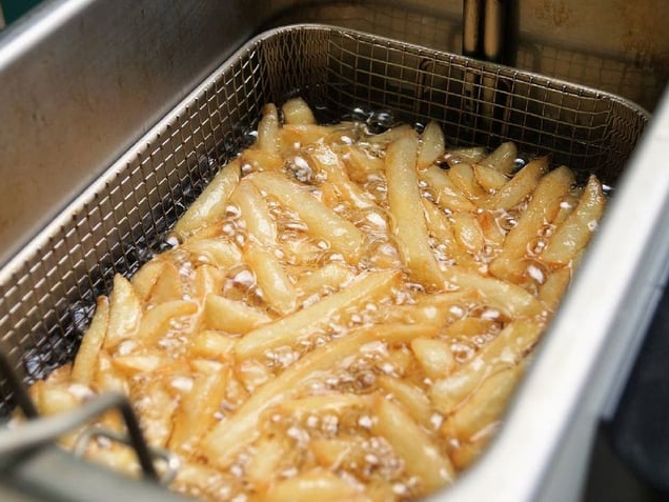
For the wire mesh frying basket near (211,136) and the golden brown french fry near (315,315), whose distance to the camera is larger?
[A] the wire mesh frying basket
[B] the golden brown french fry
A
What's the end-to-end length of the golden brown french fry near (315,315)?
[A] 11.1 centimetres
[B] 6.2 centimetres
B
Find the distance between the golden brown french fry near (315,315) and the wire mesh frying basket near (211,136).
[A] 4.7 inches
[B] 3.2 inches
A
